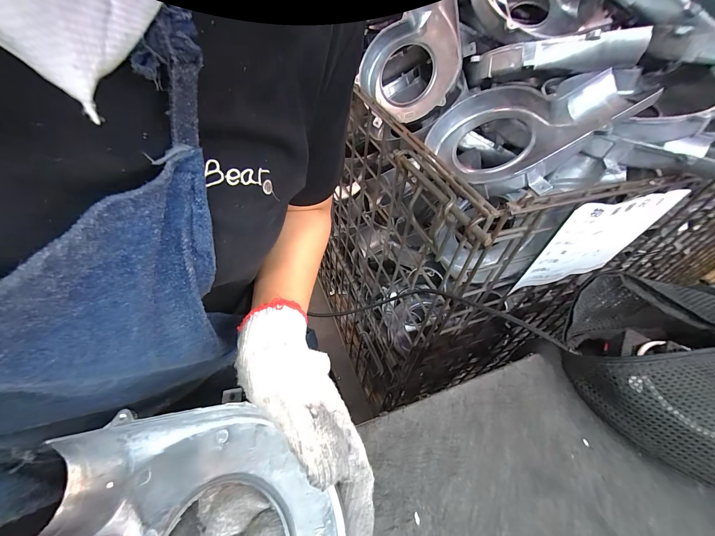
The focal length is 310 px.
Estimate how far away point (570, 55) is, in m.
0.368
